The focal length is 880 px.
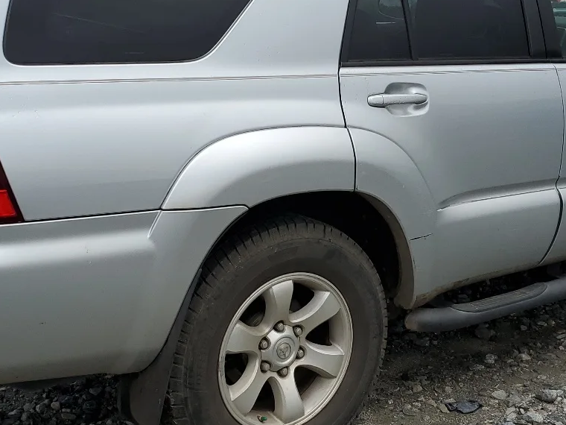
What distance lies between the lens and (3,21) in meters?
2.30

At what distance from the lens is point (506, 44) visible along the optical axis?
327 cm

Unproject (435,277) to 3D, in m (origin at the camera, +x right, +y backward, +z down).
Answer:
(0.54, -3.16, 0.23)

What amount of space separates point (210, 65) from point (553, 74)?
1496 mm

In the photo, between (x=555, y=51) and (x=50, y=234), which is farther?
(x=555, y=51)

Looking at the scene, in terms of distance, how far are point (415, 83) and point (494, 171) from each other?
49cm

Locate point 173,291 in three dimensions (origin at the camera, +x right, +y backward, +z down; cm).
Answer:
(-31, -253, 22)

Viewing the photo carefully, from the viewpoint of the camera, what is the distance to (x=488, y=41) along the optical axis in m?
3.22

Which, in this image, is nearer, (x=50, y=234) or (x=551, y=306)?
(x=50, y=234)

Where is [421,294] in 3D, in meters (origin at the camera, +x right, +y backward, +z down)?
(0.49, -3.15, 0.29)

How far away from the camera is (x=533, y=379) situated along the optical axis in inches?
142

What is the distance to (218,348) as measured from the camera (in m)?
2.68

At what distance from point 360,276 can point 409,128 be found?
52cm

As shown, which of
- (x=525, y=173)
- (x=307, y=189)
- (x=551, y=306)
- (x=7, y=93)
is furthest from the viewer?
(x=551, y=306)

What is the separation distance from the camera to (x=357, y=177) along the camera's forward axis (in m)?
2.79

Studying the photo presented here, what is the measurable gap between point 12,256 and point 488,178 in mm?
1696

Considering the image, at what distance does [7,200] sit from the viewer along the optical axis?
7.45ft

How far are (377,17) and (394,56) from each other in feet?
0.47

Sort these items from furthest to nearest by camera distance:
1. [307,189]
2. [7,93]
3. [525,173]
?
[525,173] → [307,189] → [7,93]

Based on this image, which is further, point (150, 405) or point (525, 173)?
point (525, 173)

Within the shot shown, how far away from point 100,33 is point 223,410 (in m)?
1.18

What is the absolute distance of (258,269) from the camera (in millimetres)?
2679

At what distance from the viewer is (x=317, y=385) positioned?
2977 millimetres
